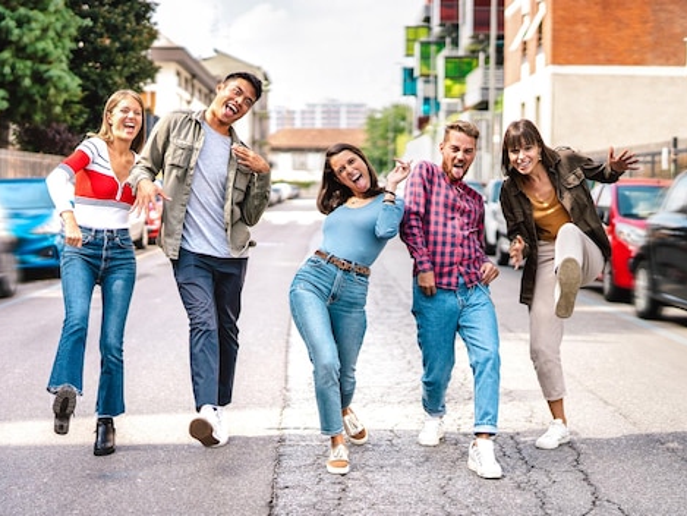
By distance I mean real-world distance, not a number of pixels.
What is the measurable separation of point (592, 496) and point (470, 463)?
650mm

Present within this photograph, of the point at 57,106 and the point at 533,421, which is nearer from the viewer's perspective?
the point at 533,421

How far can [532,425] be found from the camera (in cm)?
664

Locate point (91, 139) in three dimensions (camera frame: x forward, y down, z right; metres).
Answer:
(6.08, -0.60, -1.28)

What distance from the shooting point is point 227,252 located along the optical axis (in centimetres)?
596

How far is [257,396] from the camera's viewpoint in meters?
7.62

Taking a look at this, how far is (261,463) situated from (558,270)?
1699mm

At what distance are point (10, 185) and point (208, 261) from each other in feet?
45.6

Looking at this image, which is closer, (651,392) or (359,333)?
(359,333)

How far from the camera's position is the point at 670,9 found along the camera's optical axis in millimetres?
40082

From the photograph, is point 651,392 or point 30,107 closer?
point 651,392

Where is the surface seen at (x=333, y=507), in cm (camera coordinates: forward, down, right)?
(485, 102, -4)

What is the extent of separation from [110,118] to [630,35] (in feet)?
118

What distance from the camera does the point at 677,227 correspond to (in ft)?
38.1

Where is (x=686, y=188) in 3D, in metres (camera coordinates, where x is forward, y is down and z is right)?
(11.85, -0.70, 3.45)

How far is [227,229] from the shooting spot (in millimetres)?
5932

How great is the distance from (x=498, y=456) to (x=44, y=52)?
109ft

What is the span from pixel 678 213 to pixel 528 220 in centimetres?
634

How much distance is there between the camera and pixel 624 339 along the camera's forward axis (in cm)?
1076

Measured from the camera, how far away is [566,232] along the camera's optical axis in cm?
580

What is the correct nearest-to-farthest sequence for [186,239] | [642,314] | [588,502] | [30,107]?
[588,502] < [186,239] < [642,314] < [30,107]

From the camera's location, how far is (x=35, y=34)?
119 feet

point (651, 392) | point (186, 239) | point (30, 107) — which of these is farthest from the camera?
point (30, 107)
